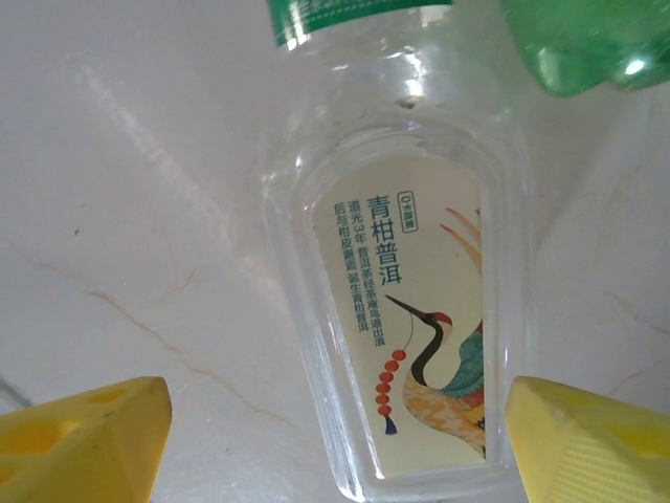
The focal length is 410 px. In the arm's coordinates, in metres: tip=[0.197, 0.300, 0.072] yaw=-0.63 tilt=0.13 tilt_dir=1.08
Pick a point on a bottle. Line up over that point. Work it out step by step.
Bottle: at (396, 177)
Spot straight below the gripper: (341, 292)
Gap right in the picture ≈ 0.011 m
Gap up in the picture ≈ 0.050 m
Picture right, in the arm's axes = (cos(yaw), sin(yaw)) = (cos(-0.63), sin(-0.63)) = (0.808, -0.589)
Picture up, in the arm's axes = (-sin(yaw), cos(yaw)) = (0.589, 0.808)
Move = gap right · picture right + gap up · picture up = 0.011 · (0.808, -0.589) + 0.050 · (0.589, 0.808) = (0.038, 0.034) m
Target = tip + move = (0.197, 0.300) + (0.038, 0.034) = (0.235, 0.334) m
Length of the move = √(0.038² + 0.034²) = 0.051 m
Already lined up (within 0.02 m)? 0.051 ≥ 0.02, so no
